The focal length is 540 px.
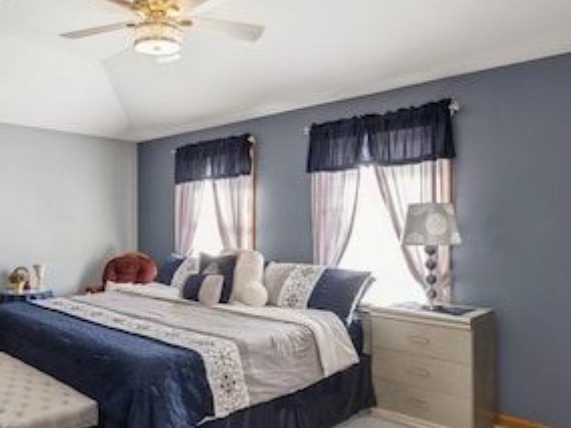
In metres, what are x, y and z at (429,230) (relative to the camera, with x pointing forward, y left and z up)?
(3.87, -0.94, -0.11)

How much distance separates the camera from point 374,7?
3.56m

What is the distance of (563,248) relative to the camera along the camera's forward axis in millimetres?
3657

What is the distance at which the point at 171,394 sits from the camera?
2479 mm

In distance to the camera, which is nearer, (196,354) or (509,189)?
(196,354)

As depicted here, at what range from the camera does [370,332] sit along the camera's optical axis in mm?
3974

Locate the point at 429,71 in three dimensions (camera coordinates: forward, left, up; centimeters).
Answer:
(412, -99, 103)

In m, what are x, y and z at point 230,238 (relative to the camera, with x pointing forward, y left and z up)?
(5.45, 0.60, -0.25)

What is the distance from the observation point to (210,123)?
5.65m

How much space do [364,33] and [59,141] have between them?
3.60 metres

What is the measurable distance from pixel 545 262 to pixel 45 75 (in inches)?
171

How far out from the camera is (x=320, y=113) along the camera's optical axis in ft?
16.0

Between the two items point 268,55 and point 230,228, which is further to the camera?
point 230,228

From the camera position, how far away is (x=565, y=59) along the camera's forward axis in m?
3.69

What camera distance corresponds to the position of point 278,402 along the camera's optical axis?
125 inches

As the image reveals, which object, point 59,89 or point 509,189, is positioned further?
point 59,89

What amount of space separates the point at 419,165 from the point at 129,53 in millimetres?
2684

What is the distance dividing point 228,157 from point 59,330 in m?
2.80

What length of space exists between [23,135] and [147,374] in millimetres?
3915

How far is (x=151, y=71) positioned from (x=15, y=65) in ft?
4.02

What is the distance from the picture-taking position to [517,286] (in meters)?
3.83

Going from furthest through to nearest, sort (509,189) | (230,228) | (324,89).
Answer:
(230,228), (324,89), (509,189)

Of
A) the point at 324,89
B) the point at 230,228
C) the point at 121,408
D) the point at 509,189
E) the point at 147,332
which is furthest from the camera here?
the point at 230,228
